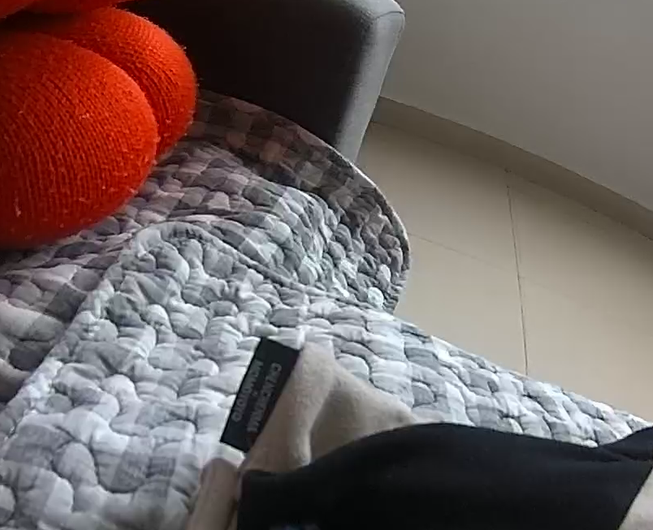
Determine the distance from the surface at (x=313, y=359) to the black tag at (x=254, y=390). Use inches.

Somewhere around 0.8 inches.

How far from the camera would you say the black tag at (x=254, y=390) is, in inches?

The camera is 6.7 inches from the black tag at (x=254, y=390).

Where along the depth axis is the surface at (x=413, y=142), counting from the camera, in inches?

Its depth is about 74.0 inches.

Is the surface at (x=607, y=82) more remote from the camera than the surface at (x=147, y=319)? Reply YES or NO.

YES

